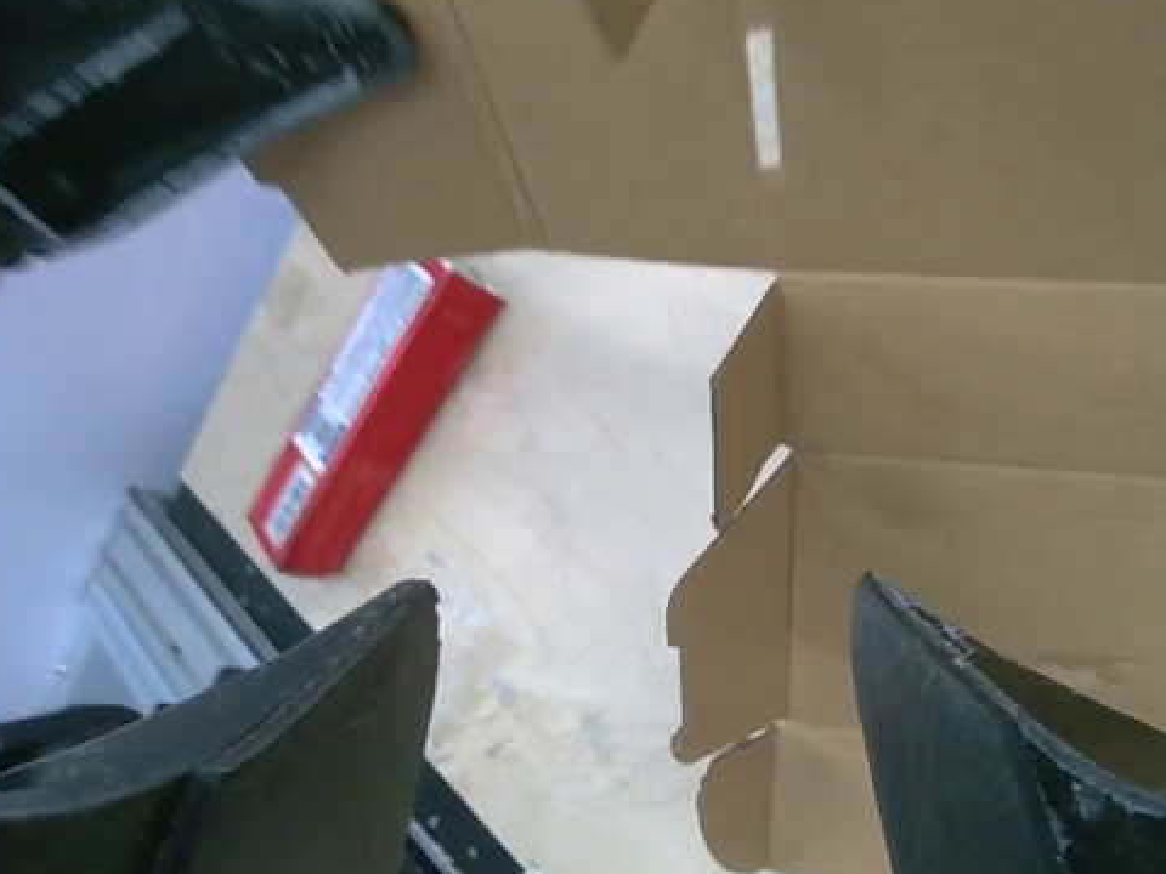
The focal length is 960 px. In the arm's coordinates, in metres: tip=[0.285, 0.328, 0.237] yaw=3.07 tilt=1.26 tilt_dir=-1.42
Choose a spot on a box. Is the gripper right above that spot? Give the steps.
Box: at (1057, 154)
Going straight down, the gripper lands at: (1023, 703)
Gap right in the picture ≈ 0.065 m
Gap up in the picture ≈ 0.070 m
Picture right, in the arm's axes = (cos(yaw), sin(yaw)) = (cos(3.07), sin(3.07)) = (-0.997, 0.072)
Picture up, in the arm's axes = (-sin(yaw), cos(yaw)) = (-0.072, -0.997)
Move = gap right × picture right + gap up × picture up = 0.065 × (-0.997, 0.072) + 0.070 × (-0.072, -0.997) = (-0.070, -0.065) m
Target = tip + move = (0.285, 0.328) + (-0.070, -0.065) = (0.215, 0.263) m
Length of the move = √((-0.070)² + (-0.065)²) = 0.096 m
Lined up (within 0.02 m)? 0.096 ≥ 0.02, so no
